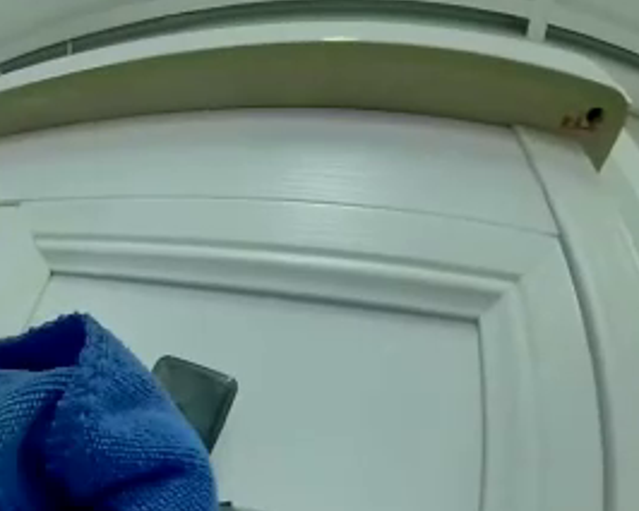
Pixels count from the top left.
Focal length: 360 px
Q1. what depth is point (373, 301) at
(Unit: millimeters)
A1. 152 millimeters

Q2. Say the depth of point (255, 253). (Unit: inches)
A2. 6.2 inches

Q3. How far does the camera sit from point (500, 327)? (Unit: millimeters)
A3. 150 millimeters

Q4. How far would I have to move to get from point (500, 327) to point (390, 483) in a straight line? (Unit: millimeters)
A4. 76 millimeters

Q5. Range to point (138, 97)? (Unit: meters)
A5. 0.237 meters

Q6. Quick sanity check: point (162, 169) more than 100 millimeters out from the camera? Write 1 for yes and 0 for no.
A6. 1

